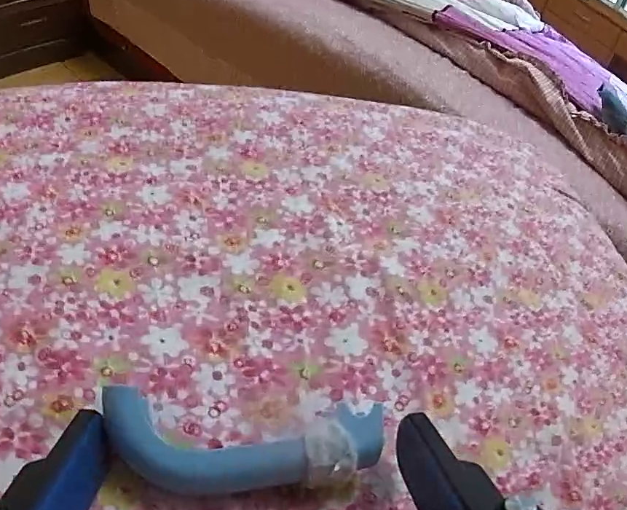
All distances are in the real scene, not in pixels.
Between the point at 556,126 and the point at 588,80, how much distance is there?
0.68m

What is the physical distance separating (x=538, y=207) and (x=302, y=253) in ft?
0.59

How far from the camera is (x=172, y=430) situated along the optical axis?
0.11 metres

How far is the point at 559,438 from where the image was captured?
0.14m

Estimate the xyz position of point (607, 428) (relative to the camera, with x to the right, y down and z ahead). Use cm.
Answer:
(13.3, 7.1, 15.6)

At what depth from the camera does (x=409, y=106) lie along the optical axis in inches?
27.91

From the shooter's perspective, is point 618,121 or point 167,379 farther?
point 618,121

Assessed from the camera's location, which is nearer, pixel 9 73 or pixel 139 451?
pixel 139 451

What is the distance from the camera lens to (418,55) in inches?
31.67

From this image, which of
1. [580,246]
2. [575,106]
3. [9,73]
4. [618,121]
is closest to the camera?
[580,246]

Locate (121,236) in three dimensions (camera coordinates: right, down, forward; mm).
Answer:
(-70, -8, 155)

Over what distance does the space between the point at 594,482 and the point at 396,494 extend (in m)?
0.09

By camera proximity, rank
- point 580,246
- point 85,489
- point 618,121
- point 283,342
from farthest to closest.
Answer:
point 618,121, point 580,246, point 283,342, point 85,489

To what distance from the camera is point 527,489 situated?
0.13 meters

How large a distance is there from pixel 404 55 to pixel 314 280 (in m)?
0.75

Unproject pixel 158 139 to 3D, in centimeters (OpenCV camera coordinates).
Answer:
(-7.3, -5.7, 20.3)

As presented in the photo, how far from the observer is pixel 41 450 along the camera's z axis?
0.10 m

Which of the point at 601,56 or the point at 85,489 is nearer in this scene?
the point at 85,489

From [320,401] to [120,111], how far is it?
176 millimetres

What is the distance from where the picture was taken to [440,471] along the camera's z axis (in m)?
0.09

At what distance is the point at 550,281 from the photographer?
21.2 centimetres

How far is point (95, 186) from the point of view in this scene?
0.17 m

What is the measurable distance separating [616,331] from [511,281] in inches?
3.05
